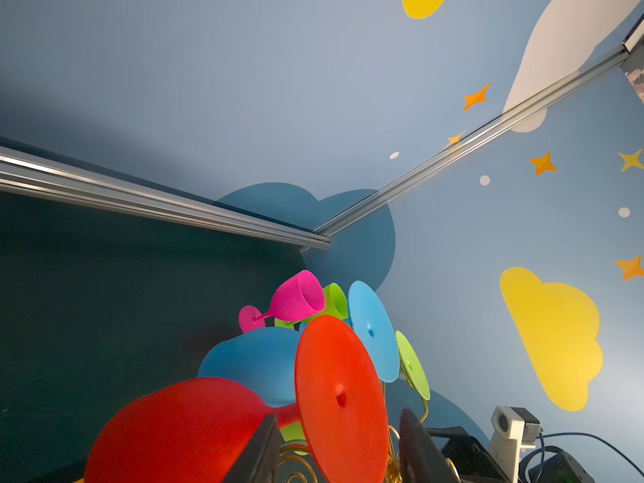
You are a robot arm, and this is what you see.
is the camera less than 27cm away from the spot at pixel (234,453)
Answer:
Yep
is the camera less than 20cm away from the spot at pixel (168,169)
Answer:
Nope
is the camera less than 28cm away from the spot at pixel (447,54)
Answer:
Nope
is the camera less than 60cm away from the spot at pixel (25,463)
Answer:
Yep
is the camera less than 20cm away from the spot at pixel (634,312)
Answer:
Nope
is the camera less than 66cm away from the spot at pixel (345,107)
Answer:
Yep
